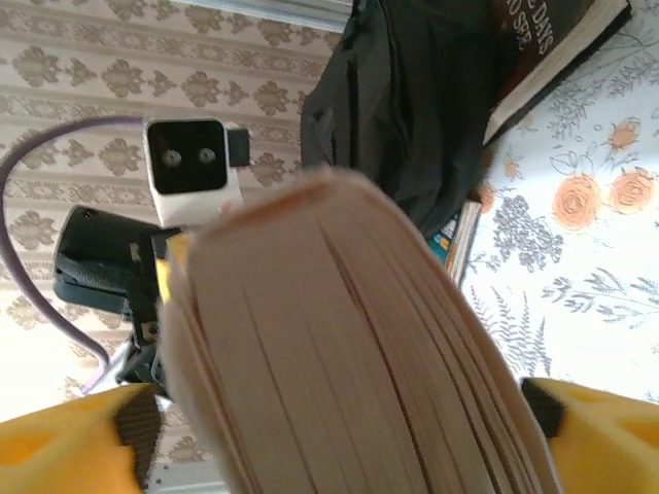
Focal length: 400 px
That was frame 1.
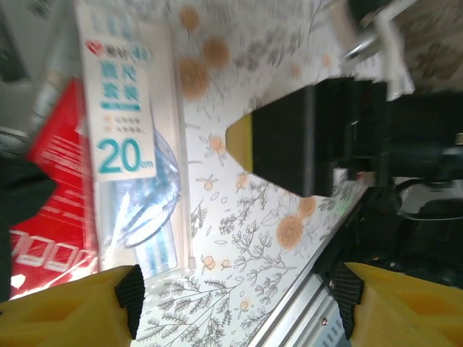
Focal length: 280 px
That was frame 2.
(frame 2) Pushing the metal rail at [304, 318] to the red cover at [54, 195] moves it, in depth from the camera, closer
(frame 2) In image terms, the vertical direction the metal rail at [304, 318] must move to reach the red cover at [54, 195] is up.
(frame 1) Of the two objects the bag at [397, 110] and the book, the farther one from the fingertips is the book.
